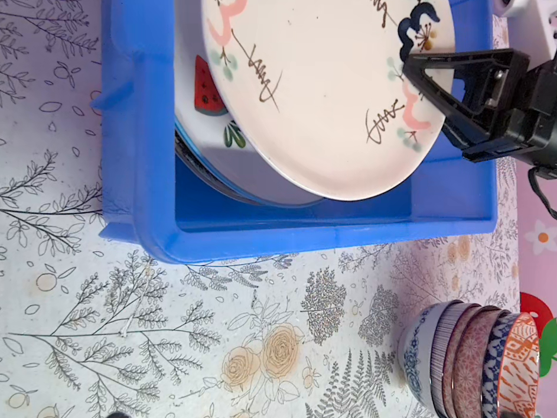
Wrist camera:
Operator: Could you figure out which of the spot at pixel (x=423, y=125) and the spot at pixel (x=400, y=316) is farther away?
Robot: spot at pixel (x=400, y=316)
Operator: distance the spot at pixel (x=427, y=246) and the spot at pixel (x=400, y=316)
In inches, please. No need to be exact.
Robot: 4
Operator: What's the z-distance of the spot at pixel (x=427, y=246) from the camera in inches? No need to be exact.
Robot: 19
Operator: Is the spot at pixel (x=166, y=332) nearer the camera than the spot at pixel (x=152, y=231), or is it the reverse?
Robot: spot at pixel (x=152, y=231)
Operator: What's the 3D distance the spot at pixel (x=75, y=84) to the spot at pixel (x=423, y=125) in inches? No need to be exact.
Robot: 9
